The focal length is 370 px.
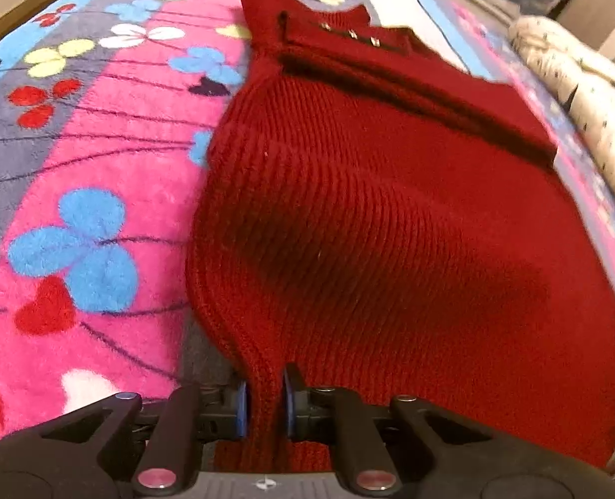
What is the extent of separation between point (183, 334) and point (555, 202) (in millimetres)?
462

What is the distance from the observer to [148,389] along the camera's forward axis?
5.83 inches

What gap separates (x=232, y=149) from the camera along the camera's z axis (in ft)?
0.512

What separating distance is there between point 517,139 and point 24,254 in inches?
20.28

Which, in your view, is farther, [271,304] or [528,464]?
[271,304]

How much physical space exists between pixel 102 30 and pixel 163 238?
0.263 metres

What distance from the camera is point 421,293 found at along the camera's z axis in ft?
0.620

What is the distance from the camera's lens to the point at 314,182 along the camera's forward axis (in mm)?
165

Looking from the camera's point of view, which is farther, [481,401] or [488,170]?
[488,170]

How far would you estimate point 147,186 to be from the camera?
202 mm

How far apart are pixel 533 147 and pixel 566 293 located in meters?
0.223

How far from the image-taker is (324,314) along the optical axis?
0.557ft

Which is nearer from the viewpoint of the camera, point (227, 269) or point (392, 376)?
point (227, 269)

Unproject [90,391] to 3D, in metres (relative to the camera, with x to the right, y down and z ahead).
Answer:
(-0.096, 0.062, 0.136)

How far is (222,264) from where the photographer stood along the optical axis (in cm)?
15.1

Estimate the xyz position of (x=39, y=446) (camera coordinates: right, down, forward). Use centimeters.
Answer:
(-5.3, 3.9, 5.3)

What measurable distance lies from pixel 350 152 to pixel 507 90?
0.410 m

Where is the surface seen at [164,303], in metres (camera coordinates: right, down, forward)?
(-0.070, 0.026, 0.172)

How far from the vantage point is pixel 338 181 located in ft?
0.565

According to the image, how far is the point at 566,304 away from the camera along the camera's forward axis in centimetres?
28.9

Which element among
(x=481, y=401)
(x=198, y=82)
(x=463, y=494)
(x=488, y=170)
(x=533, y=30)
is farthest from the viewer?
(x=533, y=30)

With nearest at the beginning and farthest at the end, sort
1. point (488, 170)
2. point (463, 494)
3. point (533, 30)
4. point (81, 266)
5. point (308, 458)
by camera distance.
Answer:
point (463, 494) < point (308, 458) < point (81, 266) < point (488, 170) < point (533, 30)
